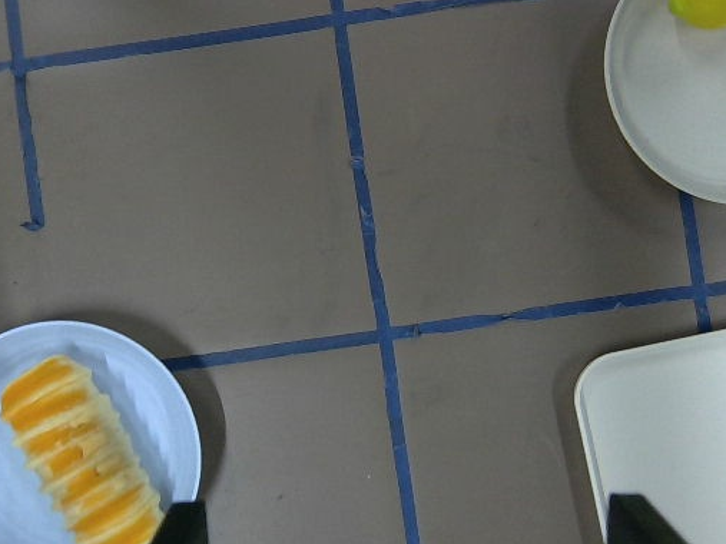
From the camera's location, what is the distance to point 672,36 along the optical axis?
1.611 ft

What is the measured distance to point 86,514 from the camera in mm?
447

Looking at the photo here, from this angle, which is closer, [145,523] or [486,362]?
[145,523]

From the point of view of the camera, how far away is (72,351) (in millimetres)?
491

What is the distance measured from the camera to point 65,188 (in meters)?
0.496

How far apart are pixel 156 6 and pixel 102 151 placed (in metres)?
0.116

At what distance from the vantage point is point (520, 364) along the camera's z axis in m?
0.500

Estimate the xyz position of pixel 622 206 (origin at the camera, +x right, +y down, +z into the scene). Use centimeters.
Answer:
(19.4, -4.9, 50.2)

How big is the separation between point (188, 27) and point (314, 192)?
0.156 m

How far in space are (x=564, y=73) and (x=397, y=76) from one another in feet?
0.412

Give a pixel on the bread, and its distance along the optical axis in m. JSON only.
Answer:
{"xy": [79, 458], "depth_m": 0.451}

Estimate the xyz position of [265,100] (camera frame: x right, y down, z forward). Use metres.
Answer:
(-0.073, -0.128, 0.498)

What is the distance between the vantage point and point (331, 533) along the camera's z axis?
19.61 inches

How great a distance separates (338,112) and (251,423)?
0.793 ft

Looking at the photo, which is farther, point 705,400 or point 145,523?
point 705,400

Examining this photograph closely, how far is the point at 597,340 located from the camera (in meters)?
0.501

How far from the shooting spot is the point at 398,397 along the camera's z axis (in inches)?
19.64

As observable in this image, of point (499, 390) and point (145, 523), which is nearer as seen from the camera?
point (145, 523)
